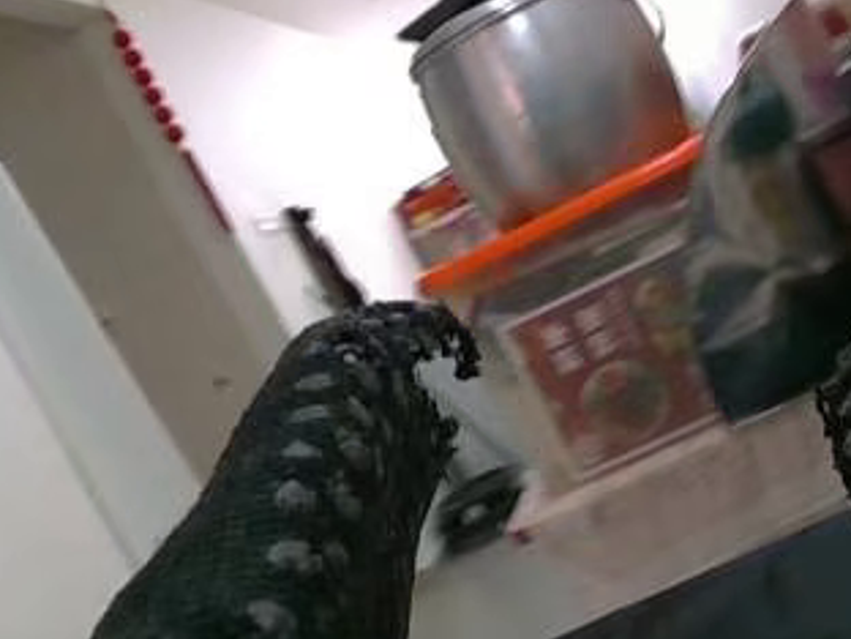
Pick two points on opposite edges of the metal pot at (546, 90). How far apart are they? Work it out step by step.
True span ≈ 27.3 cm
Endpoints: (439, 145), (661, 33)
Apparent span = √((661 - 439)² + (145 - 33)²) = 249 px
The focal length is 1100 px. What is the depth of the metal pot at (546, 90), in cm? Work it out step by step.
Distance from the camera = focal length × true span / apparent span = 1100 × 27.3 / 249 = 120.6 cm
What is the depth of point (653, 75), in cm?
117.0
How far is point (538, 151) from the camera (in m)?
1.154
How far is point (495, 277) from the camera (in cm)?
114.4
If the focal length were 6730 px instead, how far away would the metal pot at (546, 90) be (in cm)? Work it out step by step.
Distance from the camera = focal length × true span / apparent span = 6730 × 27.3 / 249 = 737.9 cm
